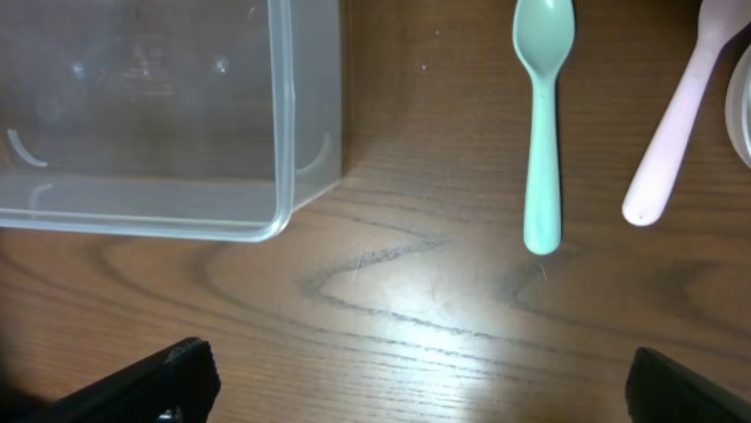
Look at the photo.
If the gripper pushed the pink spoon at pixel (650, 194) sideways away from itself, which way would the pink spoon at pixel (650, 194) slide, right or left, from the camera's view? right
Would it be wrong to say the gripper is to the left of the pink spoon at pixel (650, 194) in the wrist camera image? no
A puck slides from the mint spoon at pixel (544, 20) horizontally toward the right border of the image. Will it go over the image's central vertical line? no
